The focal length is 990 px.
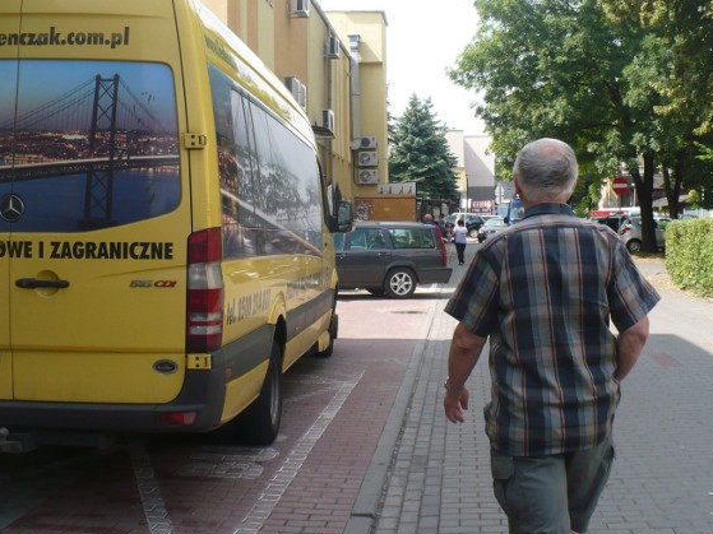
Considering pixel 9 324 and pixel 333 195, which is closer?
pixel 9 324

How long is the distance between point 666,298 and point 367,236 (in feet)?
20.5

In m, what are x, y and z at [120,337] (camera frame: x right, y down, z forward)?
(-1.24, 0.37, 5.19)

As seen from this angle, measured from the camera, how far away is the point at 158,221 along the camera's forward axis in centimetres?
520

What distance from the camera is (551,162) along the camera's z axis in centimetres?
325

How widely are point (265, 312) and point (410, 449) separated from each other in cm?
164

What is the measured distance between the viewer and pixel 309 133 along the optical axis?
394 inches

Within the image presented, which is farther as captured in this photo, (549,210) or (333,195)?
(333,195)

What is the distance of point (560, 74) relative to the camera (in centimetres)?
3478

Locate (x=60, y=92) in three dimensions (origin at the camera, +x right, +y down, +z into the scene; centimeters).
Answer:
(-160, -94, 531)

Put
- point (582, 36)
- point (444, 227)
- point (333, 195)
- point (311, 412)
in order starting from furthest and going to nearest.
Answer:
point (444, 227), point (582, 36), point (333, 195), point (311, 412)

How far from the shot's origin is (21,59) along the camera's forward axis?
5.32 metres

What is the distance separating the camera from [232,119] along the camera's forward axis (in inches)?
233

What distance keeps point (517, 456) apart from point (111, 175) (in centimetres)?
299

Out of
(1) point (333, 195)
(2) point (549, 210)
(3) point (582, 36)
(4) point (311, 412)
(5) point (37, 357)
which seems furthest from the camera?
(3) point (582, 36)

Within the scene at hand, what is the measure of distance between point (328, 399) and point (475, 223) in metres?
56.0

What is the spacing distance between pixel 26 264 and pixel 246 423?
2.40 metres

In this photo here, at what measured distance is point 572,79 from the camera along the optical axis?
35033mm

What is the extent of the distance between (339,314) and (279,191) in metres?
10.8

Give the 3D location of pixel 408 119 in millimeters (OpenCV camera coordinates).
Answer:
(3589, -10156, 67613)

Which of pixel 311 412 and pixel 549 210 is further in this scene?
pixel 311 412

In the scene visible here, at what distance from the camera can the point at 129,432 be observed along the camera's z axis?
535cm

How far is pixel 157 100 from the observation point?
527cm
